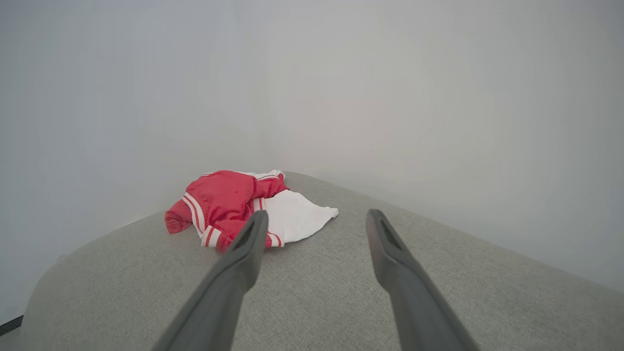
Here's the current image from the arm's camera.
In camera coordinates, the spot at x=236, y=225 has a depth of 12.5 inches.
As for the spot at x=471, y=245 and the spot at x=297, y=102, the farther away is the spot at x=297, y=102.
The estimated depth of the spot at x=437, y=148 from the camera is 18.7 inches.
The depth at the spot at x=186, y=107 is 32.8 inches.
From where the picture was taken, the spot at x=164, y=308 is about 10.4 inches away.
